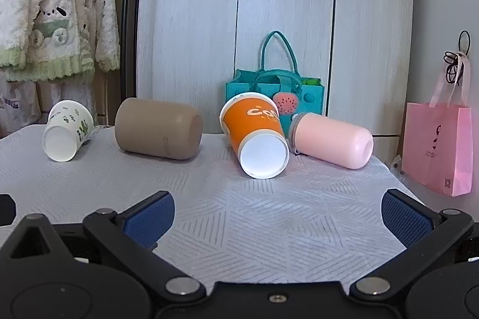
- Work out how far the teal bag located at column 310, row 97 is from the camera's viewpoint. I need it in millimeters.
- 947 millimeters
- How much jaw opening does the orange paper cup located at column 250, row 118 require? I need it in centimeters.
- 6.5 centimeters
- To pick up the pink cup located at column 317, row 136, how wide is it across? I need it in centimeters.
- 5.7 centimeters
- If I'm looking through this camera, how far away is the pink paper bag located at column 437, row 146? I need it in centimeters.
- 89.7 centimeters
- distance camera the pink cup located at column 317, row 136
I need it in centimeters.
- 44.0 centimeters
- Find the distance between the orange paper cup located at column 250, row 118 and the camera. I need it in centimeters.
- 40.0 centimeters
